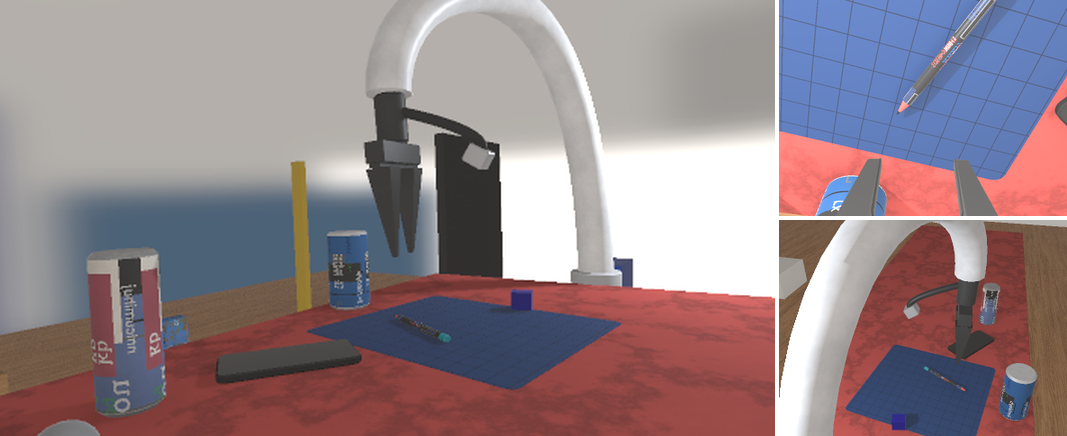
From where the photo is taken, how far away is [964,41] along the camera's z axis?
21.1 centimetres

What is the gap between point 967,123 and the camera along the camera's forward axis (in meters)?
0.250

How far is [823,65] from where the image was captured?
22.2 cm

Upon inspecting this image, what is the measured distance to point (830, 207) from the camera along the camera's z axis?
0.820ft

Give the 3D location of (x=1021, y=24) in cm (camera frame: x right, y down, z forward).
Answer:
(7.0, -6.0, 20.4)

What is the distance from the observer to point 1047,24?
20.4cm

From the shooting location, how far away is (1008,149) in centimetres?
26.5

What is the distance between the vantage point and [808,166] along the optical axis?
281 mm

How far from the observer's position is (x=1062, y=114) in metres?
0.235

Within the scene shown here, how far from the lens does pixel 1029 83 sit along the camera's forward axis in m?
0.229

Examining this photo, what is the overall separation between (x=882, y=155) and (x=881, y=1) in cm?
14.2

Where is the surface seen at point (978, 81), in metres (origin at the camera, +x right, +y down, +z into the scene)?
(0.044, -0.021, 0.228)

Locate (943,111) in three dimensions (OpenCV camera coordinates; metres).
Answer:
(0.018, 0.003, 0.244)
